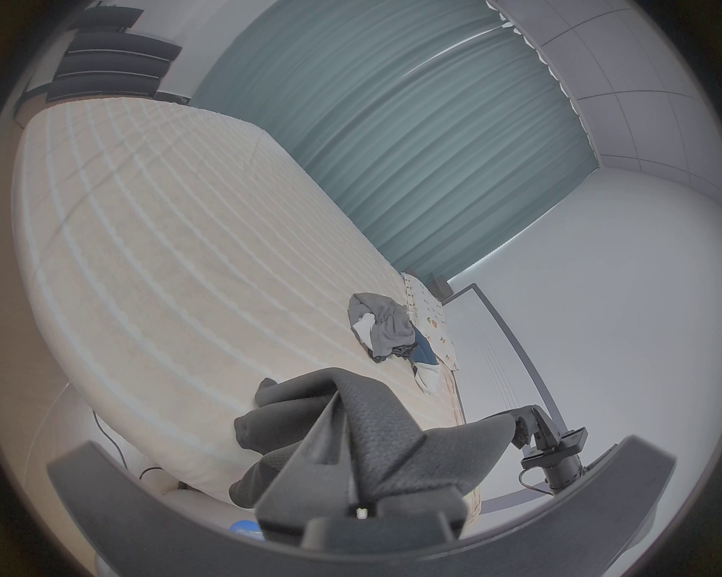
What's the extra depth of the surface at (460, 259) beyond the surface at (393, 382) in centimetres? It's 113.2 cm farther away.
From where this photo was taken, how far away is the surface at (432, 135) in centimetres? It's roughly 124.5 cm from the lens.
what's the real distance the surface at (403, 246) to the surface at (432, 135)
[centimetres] Straight line: 98.9 cm.
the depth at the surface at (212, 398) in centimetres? Approximately 21.3 cm.
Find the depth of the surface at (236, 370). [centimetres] Estimated at 26.7 cm.
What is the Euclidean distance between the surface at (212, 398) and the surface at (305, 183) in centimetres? It comes to 117.4 cm.
